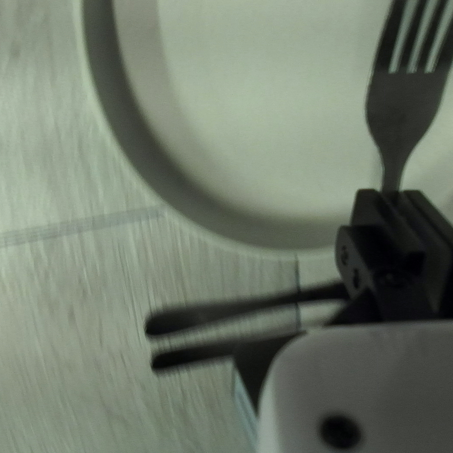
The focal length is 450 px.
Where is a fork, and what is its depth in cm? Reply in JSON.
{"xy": [425, 24], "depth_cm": 12.4}
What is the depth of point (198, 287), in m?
0.308
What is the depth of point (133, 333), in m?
0.315
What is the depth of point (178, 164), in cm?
25.7
